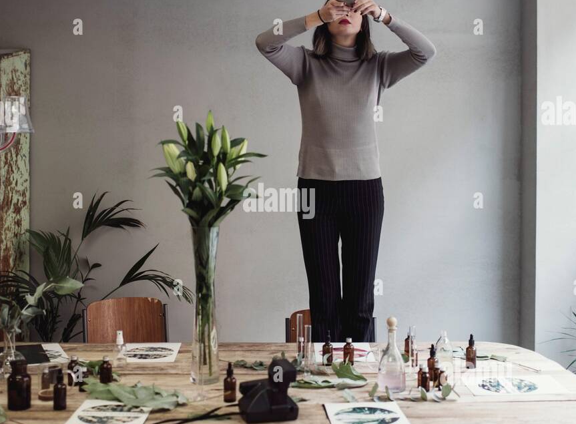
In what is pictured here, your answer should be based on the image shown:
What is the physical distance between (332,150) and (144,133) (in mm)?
1984

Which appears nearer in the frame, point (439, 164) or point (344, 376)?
point (344, 376)

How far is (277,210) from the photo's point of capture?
4533 mm

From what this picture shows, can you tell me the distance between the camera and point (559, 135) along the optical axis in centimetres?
418

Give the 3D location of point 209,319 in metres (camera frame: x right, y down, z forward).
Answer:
(-0.24, 0.33, 2.14)

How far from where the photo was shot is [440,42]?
449cm

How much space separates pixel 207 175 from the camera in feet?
6.86

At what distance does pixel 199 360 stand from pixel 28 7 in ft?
10.6

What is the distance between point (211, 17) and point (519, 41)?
194 centimetres

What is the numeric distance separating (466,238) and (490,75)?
1.04 m

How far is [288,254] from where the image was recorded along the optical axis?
14.9 ft

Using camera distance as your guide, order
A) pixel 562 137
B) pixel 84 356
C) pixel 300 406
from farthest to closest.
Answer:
pixel 562 137
pixel 84 356
pixel 300 406

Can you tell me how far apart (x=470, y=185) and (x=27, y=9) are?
302cm

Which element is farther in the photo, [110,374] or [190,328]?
[190,328]

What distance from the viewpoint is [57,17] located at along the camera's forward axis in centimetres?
450

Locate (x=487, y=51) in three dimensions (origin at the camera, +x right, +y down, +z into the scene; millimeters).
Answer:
(1255, -1006, 4492)

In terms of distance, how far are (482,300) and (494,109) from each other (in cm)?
122

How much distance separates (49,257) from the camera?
424cm

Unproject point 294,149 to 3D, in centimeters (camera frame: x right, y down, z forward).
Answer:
(4, -40, 453)

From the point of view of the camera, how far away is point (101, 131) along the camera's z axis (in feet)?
14.8

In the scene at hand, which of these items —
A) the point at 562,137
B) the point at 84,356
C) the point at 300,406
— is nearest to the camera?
the point at 300,406

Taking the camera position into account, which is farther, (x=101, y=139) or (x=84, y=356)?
(x=101, y=139)

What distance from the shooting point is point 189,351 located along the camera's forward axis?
8.91ft
